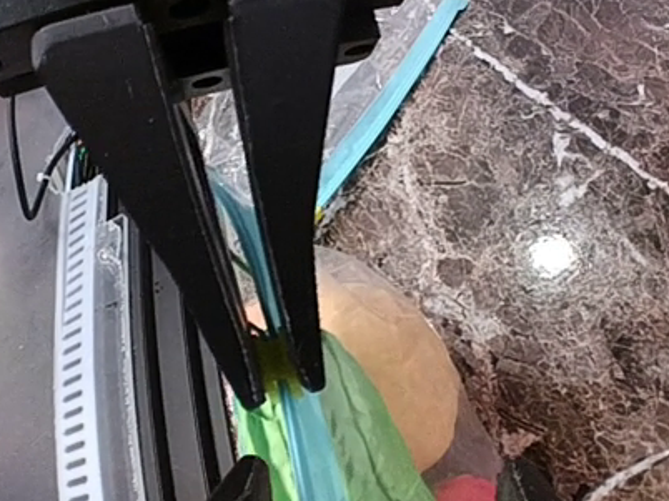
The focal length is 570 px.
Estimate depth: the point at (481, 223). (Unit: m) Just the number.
0.263
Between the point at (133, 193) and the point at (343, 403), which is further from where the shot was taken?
point at (343, 403)
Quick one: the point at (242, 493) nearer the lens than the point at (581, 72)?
Yes
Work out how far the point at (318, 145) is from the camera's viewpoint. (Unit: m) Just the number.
0.094
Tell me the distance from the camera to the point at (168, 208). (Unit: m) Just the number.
0.091
